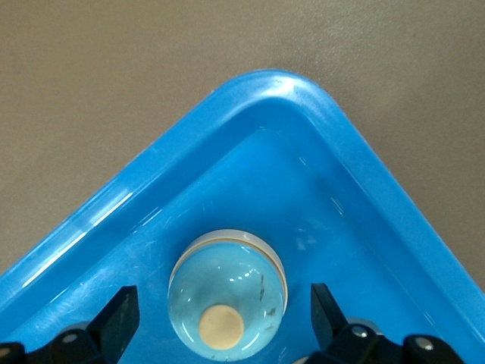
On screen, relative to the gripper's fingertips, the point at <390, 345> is lower.
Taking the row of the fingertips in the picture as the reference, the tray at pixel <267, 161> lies above it.
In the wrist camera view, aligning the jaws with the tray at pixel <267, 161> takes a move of 23 millimeters right and 72 millimeters up.
